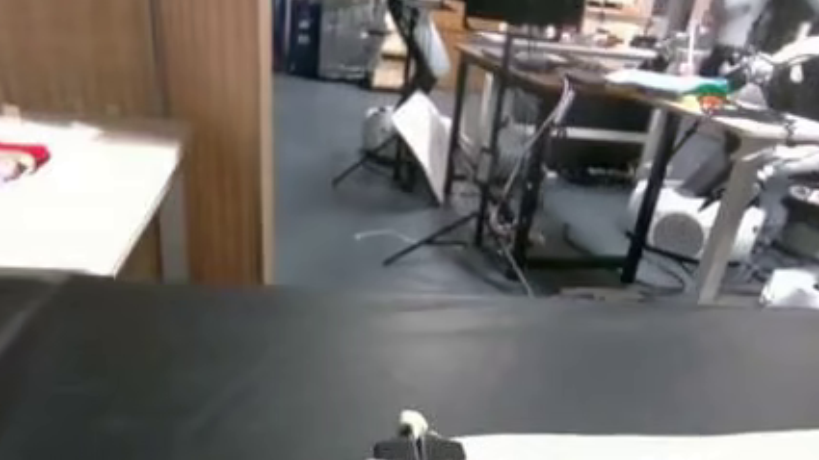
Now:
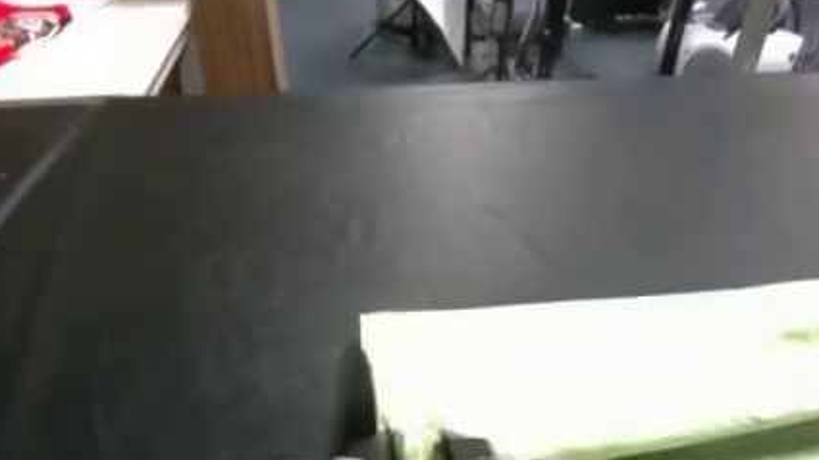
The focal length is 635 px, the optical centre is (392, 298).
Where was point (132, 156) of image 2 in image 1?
[85, 369]
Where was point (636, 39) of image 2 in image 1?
[607, 193]
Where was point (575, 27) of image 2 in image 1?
[550, 176]
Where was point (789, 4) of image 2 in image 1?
[758, 187]
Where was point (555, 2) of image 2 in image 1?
[537, 160]
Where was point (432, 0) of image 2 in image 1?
[419, 142]
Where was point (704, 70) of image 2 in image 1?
[673, 235]
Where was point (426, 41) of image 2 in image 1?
[408, 175]
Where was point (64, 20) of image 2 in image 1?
[40, 161]
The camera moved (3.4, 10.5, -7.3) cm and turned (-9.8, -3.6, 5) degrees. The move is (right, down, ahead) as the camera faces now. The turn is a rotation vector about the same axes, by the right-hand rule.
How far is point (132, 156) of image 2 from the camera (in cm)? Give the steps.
Match in image 1: (85, 369)
Lens distortion: small
Corrected for the turn = (85, 369) rotated by (9.8, 3.6, -5) degrees = (137, 284)
Parallax in y = 284 - 156 = 128 px
Pixels from centre = 284 - 298 = -14 px
Depth = (focal length · move down - pixels from centre · move ahead) / parallax = (635 · 10.5 - (-14) · (-7.3)) / 128 = (6667.5 - 102.2) / 128 = 6565.3 / 128 = 51.3 cm
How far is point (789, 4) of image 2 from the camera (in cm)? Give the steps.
Match in image 1: (758, 187)
Lens distortion: small
Corrected for the turn = (758, 187) rotated by (9.8, 3.6, -5) degrees = (817, 26)
Parallax in x = 817 - 789 = 28 px
Pixels from centre = 817 - 392 = 425 px
Depth = (focal length · move right - pixels from centre · move ahead) / parallax = (635 · 3.4 - 425 · (-7.3)) / 28 = (2159 - (-3102.5)) / 28 = 5261.5 / 28 = 187.9 cm
